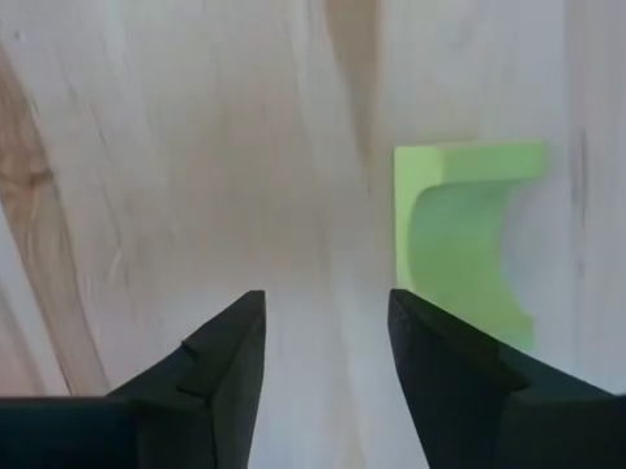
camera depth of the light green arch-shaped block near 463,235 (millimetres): 144
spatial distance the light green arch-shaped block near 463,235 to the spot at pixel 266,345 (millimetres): 76
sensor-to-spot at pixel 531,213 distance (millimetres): 150
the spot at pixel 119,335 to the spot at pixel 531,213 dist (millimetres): 144
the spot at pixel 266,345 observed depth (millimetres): 140
